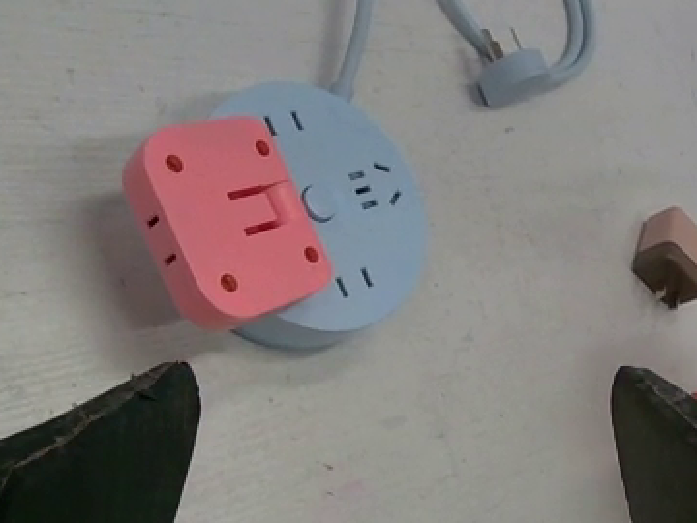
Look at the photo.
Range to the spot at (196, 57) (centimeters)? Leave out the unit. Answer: 31.8
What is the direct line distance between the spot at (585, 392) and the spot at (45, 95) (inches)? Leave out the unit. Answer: 11.1
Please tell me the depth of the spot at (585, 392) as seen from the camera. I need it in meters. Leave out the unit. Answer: 0.384
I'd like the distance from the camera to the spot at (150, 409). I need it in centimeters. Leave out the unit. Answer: 13.1
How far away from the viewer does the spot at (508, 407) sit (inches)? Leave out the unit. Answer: 13.8
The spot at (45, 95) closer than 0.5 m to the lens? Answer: yes
